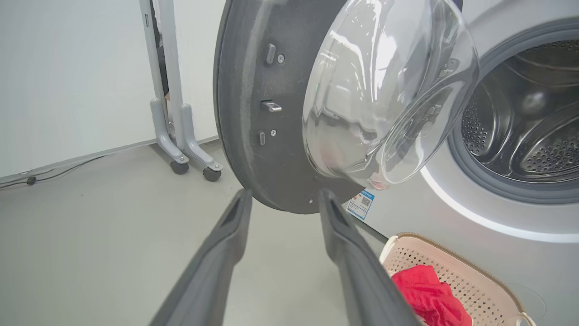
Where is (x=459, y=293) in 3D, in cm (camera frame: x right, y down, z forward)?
(39.2, 31.1, 49.7)

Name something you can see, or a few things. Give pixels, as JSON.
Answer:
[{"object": "door", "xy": [244, 112]}, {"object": "cable", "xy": [31, 180]}, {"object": "wheeled stand", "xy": [180, 149]}]

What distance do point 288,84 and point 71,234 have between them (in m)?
0.628

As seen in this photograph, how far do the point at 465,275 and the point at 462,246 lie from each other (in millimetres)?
66

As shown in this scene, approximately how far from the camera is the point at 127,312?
1.308 ft

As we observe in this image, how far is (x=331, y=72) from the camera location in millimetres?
223

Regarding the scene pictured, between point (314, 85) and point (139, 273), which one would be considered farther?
point (139, 273)

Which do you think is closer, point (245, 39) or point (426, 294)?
point (245, 39)

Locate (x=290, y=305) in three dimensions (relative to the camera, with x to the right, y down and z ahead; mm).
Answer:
(2, 309, 465)

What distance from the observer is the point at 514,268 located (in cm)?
45.5

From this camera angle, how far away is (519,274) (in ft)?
1.483

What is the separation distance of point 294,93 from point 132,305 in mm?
495

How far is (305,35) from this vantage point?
20.2 centimetres

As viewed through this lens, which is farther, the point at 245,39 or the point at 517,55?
the point at 517,55

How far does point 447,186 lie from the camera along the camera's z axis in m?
0.520

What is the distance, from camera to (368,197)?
2.208 feet

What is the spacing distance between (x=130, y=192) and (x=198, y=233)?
0.254m

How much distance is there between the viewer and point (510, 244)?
451mm
